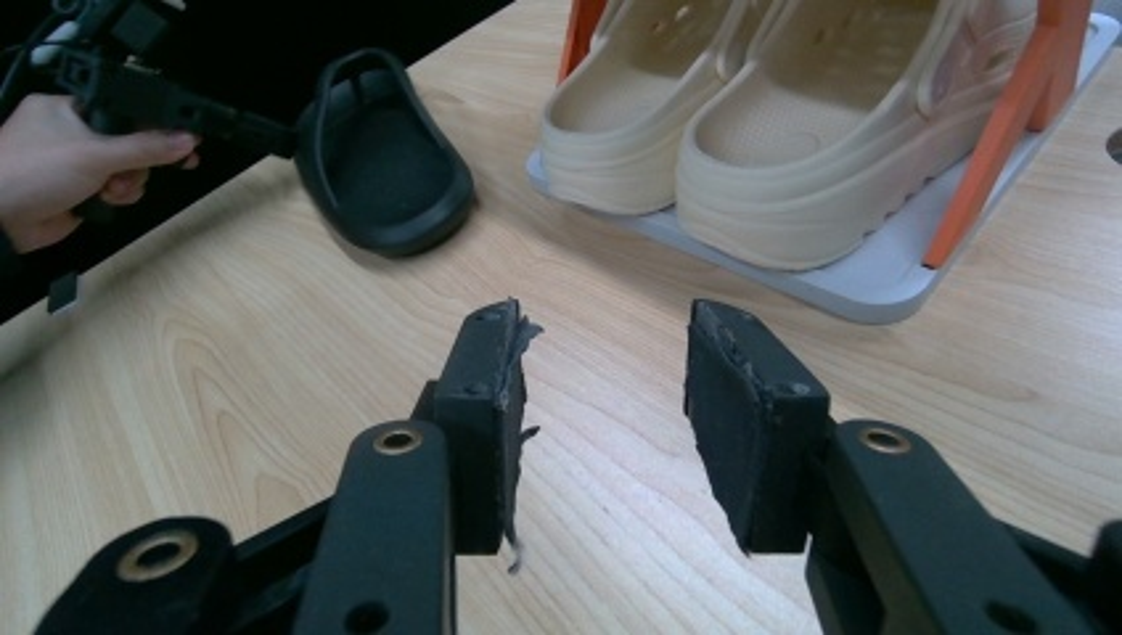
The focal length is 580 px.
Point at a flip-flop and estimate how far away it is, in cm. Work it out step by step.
Position in the image: (385, 170)
Endpoints: (313, 199), (433, 122)
Apparent span = sqrt((433 - 313)^2 + (199 - 122)^2) = 143 px
Real span: about 9.8 cm
Distance = focal length * real span / apparent span = 580 * 9.8 / 143 = 39.7 cm
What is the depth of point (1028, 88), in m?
0.207
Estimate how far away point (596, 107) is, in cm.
32.7
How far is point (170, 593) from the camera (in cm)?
5.0
